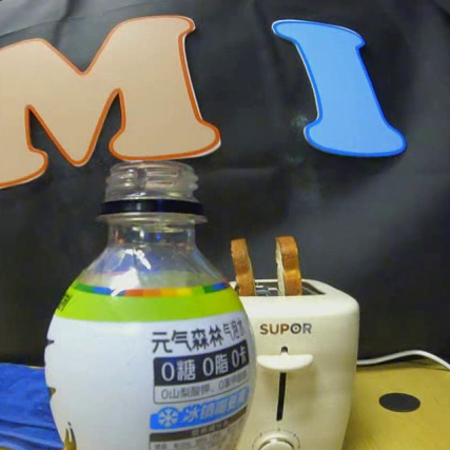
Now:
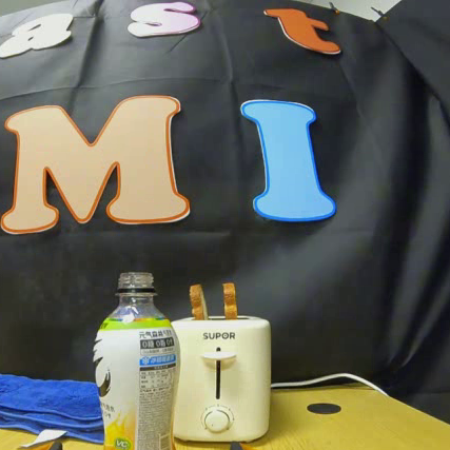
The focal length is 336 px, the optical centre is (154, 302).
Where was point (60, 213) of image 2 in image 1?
[50, 156]
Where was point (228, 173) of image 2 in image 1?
[265, 97]
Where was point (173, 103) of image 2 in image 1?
[185, 22]
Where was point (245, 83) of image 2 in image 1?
[271, 5]
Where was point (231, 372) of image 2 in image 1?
[300, 384]
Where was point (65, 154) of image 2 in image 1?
[51, 87]
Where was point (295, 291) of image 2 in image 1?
[367, 246]
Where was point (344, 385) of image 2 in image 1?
[415, 363]
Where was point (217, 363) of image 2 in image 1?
[282, 375]
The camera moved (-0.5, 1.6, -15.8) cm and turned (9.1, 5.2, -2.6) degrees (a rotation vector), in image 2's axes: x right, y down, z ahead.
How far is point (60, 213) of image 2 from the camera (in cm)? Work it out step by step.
Same point in image 1: (50, 156)
Lens distortion: too large to triangulate
Depth by eye ~ 64.0 cm
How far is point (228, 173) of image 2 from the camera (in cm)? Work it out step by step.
Same point in image 1: (265, 97)
Lens distortion: too large to triangulate
Depth by eye ~ 61.8 cm
